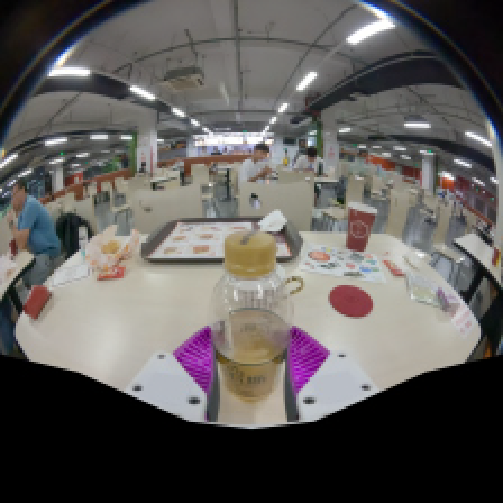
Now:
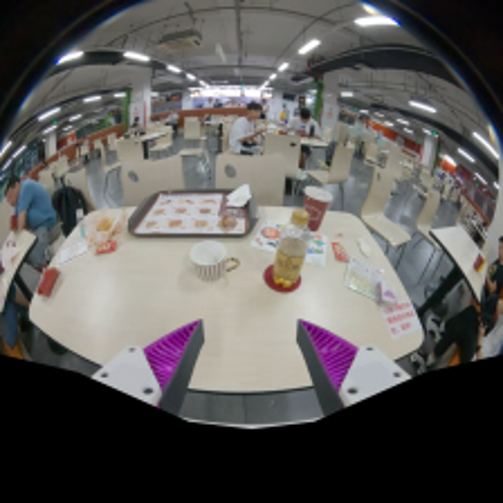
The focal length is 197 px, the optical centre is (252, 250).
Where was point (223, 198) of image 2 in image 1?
[253, 225]
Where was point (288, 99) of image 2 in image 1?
[289, 144]
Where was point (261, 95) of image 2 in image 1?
[263, 141]
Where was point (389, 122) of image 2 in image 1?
[387, 152]
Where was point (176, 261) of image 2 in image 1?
[208, 290]
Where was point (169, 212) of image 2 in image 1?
[192, 238]
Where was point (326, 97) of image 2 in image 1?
[326, 136]
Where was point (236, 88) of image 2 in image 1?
[239, 135]
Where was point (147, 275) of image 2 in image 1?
[167, 306]
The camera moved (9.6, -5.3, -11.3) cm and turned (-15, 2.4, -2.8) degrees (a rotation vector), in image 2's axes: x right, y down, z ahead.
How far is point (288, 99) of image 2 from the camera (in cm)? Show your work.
In image 1: (289, 144)
Lens distortion: too large to triangulate
Depth by eye: about 565.5 cm
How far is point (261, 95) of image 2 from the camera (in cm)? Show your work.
In image 1: (263, 141)
Lens distortion: too large to triangulate
Depth by eye: about 557.0 cm
